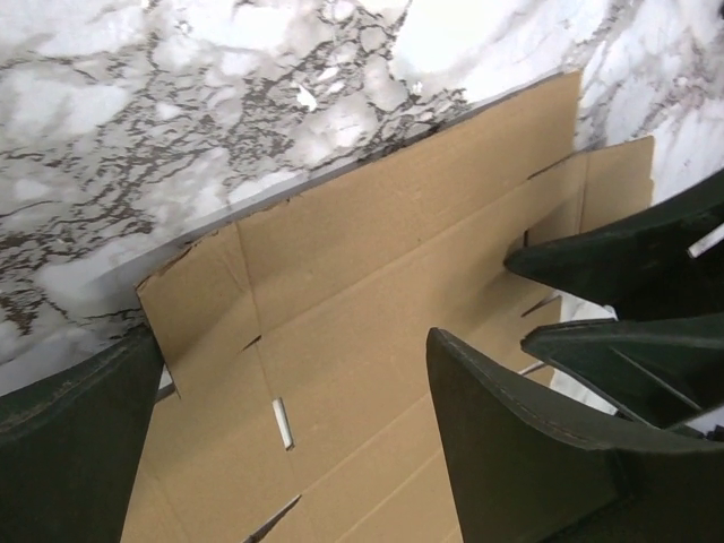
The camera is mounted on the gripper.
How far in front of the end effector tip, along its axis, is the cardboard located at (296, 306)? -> 1.2 in
